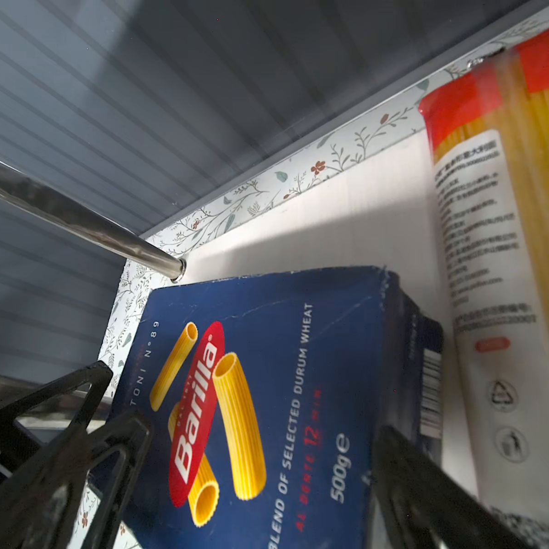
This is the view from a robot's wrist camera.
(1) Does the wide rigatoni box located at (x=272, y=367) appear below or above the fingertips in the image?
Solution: above
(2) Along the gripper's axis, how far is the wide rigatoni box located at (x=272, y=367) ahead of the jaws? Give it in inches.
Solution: 1.7 inches
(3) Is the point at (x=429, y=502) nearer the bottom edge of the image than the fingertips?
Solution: yes
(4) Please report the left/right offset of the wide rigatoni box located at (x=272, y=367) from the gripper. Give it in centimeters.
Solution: right by 2.0 centimeters
